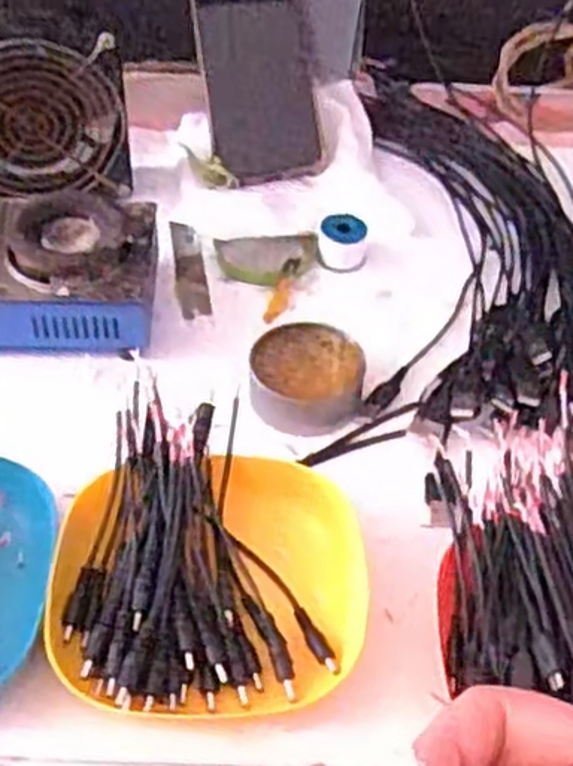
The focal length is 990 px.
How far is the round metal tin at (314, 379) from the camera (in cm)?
55.2
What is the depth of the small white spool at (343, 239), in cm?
62.7
